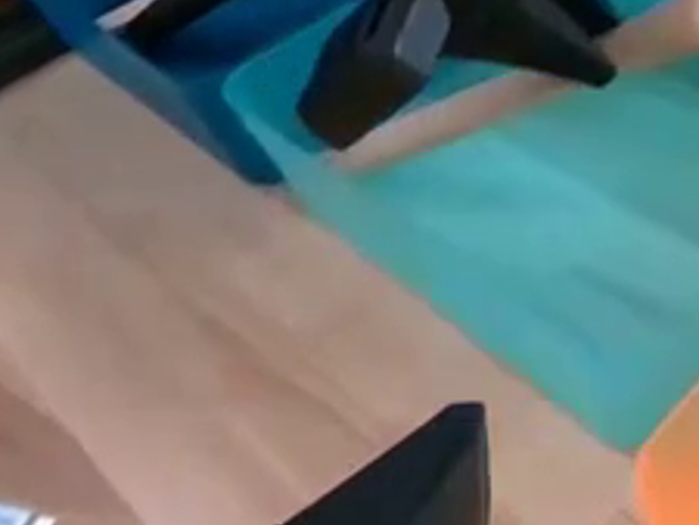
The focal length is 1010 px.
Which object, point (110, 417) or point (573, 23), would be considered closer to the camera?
point (573, 23)

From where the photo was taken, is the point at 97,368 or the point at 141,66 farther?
the point at 141,66

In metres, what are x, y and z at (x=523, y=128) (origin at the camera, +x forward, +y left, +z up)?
(0.479, -0.084, 0.064)

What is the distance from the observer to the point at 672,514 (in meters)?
0.261

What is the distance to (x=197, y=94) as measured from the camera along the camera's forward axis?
49.1 cm

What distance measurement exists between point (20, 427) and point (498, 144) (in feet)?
0.775

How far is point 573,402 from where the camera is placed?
358mm

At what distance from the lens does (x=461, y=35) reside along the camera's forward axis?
0.344 meters

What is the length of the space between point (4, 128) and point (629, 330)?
41.1cm

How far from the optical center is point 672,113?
45.1 centimetres

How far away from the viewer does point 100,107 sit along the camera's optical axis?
0.623m

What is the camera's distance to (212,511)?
382 mm

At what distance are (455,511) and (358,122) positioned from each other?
9.71 inches

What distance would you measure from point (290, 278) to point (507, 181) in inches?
4.15

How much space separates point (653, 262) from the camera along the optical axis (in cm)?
39.1

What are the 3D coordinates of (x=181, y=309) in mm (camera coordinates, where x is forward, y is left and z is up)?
(469, 69, -20)

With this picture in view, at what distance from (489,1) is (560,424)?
0.490 feet

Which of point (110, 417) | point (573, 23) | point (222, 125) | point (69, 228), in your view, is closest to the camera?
point (573, 23)

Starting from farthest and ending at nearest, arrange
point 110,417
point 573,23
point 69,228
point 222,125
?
point 69,228 → point 222,125 → point 110,417 → point 573,23

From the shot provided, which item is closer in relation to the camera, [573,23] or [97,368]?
[573,23]

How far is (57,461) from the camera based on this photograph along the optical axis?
0.427m

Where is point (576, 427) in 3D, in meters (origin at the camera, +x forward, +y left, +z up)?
(0.350, -0.080, -0.059)

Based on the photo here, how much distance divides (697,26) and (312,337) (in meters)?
0.205
